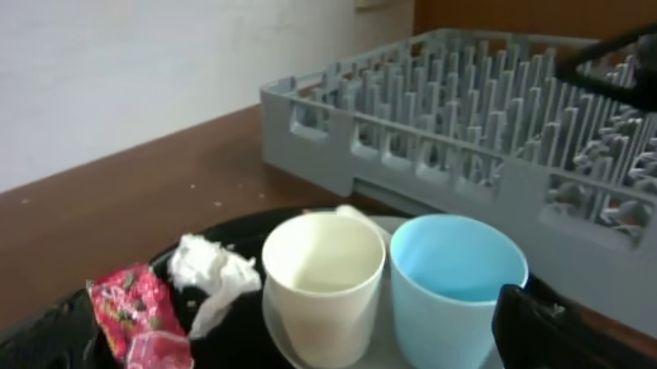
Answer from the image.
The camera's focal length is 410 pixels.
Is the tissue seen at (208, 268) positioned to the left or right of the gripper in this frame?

With the gripper as reference, the tissue seen at (208, 268) sits to the left.

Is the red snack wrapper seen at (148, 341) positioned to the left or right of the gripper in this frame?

With the gripper as reference, the red snack wrapper seen at (148, 341) sits to the left.

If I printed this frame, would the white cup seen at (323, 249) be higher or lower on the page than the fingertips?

The white cup seen at (323, 249) is higher in the frame.

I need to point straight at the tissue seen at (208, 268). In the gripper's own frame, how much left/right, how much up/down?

The in-plane displacement from the gripper axis to the tissue seen at (208, 268) amounts to 7.6 centimetres left and 16.5 centimetres down.

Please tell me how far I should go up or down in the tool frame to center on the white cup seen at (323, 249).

The TCP, moving up or down in the gripper's own frame to center on the white cup seen at (323, 249), needs to go 11.0 centimetres down.

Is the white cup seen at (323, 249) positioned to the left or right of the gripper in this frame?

With the gripper as reference, the white cup seen at (323, 249) sits to the right.

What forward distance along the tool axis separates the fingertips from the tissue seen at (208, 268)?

In the gripper's forward direction, the gap from the tips to the tissue seen at (208, 268) measures 20.8 centimetres.

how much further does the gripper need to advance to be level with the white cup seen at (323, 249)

Depth-wise, along the approach, the white cup seen at (323, 249) lies in front of the fingers by 16.3 centimetres.

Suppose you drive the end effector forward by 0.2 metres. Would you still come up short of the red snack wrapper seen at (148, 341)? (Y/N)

N

